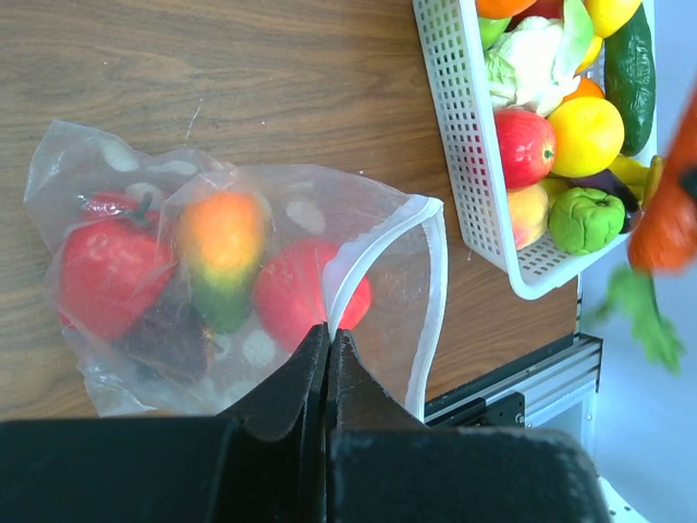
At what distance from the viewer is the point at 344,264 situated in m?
0.14

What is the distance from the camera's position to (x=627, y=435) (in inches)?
27.18

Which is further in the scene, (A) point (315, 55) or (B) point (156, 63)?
(A) point (315, 55)

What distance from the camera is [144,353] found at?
0.908 feet

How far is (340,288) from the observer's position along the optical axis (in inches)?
5.40

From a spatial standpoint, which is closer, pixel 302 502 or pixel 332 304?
pixel 302 502

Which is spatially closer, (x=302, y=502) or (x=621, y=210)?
(x=302, y=502)

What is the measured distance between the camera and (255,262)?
26.0 centimetres

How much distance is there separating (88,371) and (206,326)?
0.12 metres

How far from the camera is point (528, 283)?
42.1 cm

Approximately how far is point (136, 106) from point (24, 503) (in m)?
0.34

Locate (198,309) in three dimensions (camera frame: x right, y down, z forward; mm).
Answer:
(-99, 28, 266)

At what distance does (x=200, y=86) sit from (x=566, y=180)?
1.252 ft

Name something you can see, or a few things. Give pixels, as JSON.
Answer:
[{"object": "white zipper strip", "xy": [365, 245]}]

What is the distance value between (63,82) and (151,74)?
0.185 feet

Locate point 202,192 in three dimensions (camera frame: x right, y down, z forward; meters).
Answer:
(-0.105, -0.050, 0.289)

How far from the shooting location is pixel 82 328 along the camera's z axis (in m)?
0.28

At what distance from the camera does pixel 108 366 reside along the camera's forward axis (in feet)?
0.97
